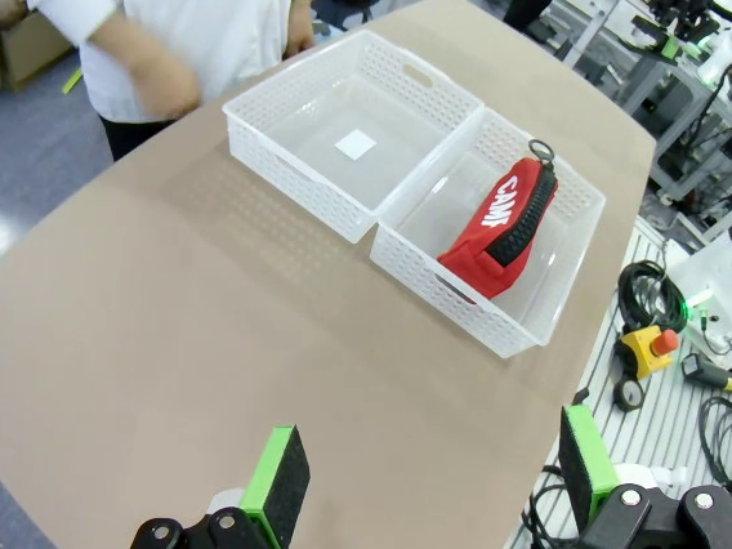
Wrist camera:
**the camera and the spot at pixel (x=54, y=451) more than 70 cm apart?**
No

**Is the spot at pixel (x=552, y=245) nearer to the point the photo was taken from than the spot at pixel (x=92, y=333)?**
No

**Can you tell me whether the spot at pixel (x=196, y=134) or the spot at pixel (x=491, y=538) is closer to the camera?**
The spot at pixel (x=491, y=538)

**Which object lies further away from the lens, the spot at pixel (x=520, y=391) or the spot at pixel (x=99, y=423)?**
The spot at pixel (x=520, y=391)

